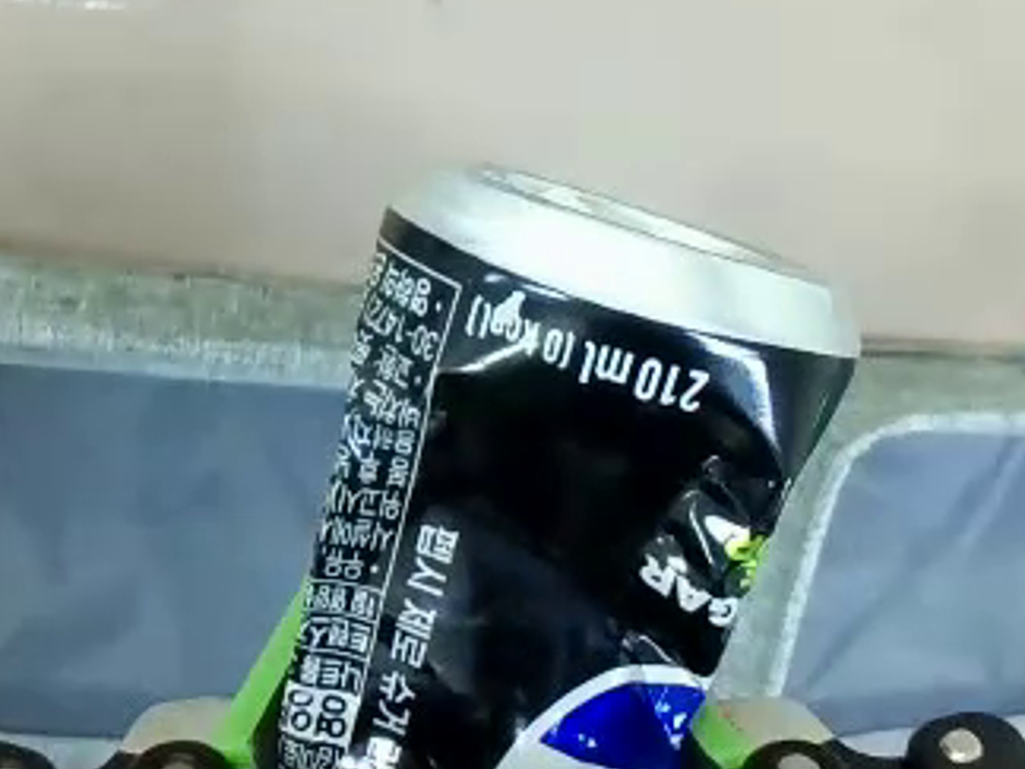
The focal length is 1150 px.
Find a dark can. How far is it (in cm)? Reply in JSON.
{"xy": [599, 384], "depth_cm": 10.0}
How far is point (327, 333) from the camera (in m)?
0.357
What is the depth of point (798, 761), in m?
0.108
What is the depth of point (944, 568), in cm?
48.2
